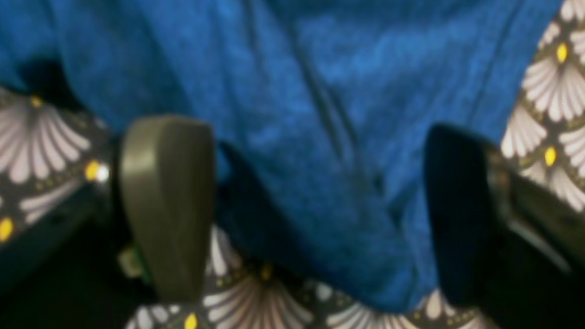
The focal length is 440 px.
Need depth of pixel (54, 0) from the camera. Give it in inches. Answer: 4.5 inches
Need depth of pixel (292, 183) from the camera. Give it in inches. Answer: 4.4 inches
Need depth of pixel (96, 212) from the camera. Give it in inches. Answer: 3.1 inches
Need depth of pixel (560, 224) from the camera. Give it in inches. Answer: 2.7 inches
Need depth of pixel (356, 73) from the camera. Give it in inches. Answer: 5.7 inches
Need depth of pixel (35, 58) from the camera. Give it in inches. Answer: 4.6 inches
